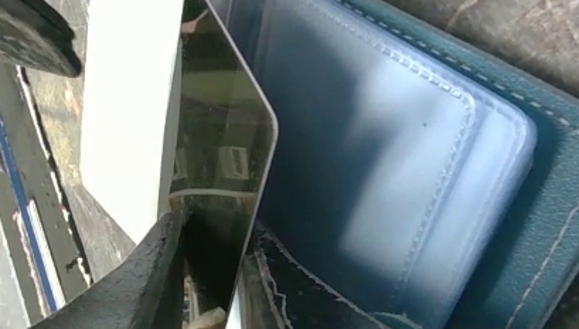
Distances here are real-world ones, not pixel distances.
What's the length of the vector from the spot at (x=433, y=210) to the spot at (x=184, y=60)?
0.067 meters.
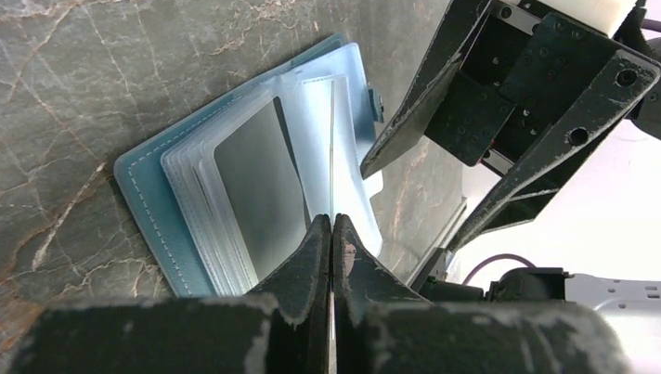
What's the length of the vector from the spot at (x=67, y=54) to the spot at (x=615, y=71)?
0.215 meters.
